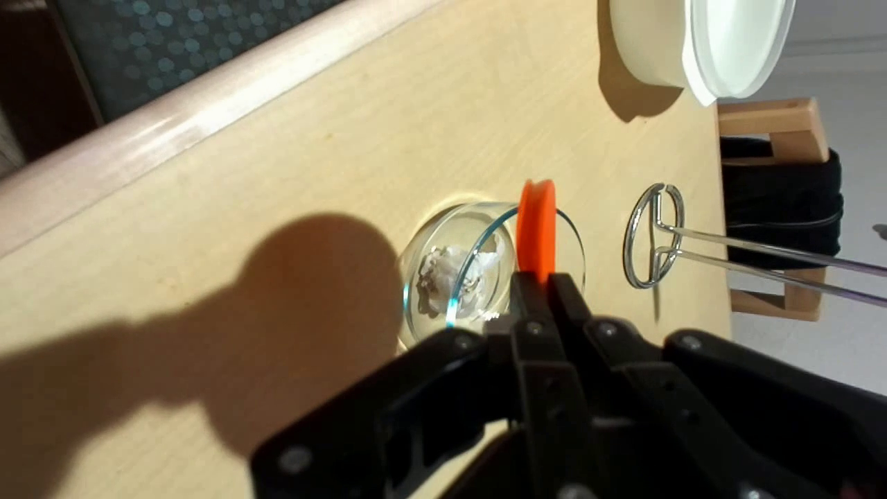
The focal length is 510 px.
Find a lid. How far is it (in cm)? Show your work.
Pixel: (536, 229)
Opposite edges: (516, 233), (555, 235)
Span in pixels = √((555 - 516)² + (235 - 233)²) = 39 px
True span ≈ 1.3 cm
Distance = focal length × true span / span in pixels = 510 × 1.3 / 39 = 17.0 cm
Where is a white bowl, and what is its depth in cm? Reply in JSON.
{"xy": [739, 42], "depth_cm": 53.4}
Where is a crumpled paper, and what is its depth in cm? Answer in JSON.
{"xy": [439, 273], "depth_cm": 39.0}
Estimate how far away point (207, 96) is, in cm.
28.0
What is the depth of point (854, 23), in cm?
172.0
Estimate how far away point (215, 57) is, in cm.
56.0
